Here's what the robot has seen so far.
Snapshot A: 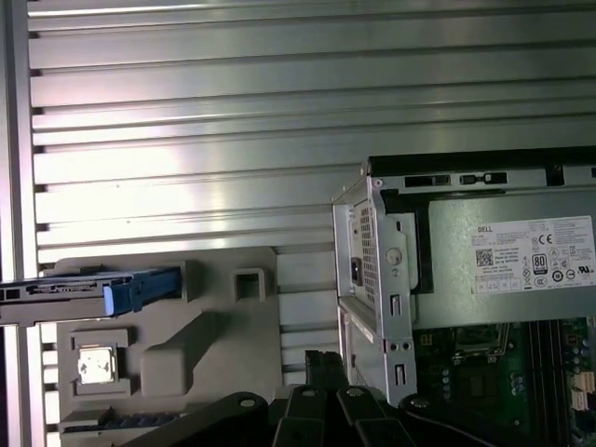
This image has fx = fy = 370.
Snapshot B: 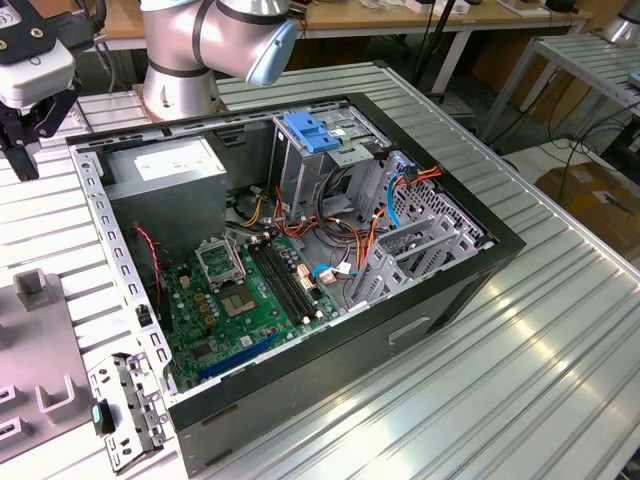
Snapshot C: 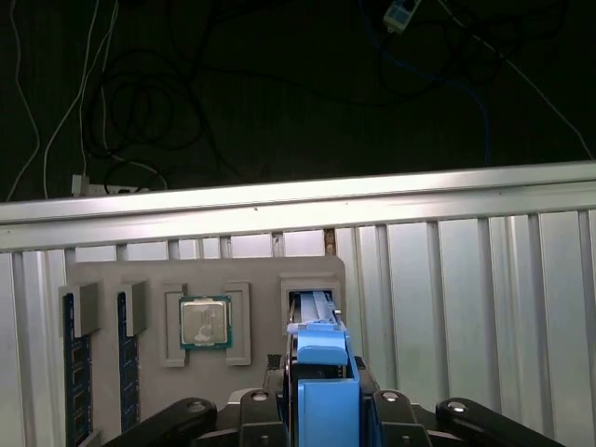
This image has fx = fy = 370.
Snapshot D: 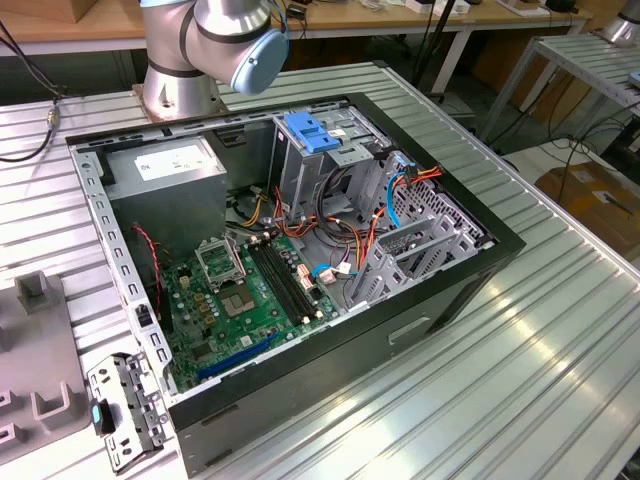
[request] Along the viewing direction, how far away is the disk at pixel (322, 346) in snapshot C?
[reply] About 5.4 inches.
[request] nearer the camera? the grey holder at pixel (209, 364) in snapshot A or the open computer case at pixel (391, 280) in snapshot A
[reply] That would be the open computer case.
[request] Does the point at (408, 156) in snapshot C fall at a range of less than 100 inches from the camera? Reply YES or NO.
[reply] YES
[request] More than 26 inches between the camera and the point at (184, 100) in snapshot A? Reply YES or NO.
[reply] NO
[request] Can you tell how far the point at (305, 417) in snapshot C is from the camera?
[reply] 4.8 inches from the camera.
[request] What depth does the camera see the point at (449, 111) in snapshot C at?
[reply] The point at (449, 111) in snapshot C sits about 44.2 inches away.
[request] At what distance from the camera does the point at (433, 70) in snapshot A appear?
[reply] Approximately 15.2 inches.
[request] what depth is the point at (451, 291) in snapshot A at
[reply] Depth: 8.6 inches.
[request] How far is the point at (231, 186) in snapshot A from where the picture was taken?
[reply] I'd say 14.8 inches.
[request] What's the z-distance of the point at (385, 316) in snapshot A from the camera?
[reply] Estimated at 7.9 inches.
